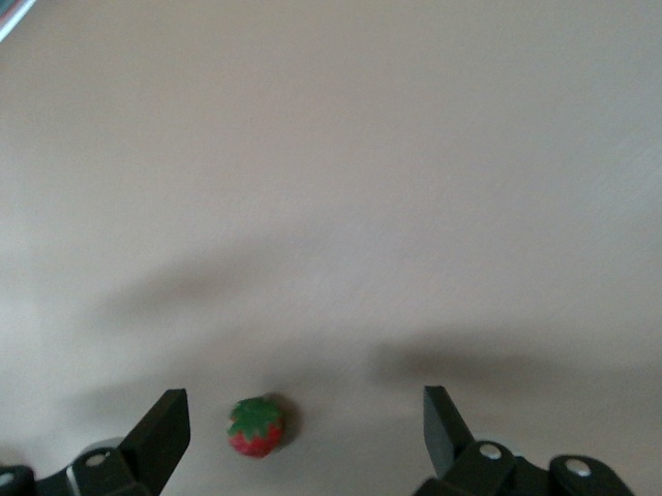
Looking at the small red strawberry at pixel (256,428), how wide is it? 0.031 metres
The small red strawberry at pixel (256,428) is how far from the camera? 0.230 metres
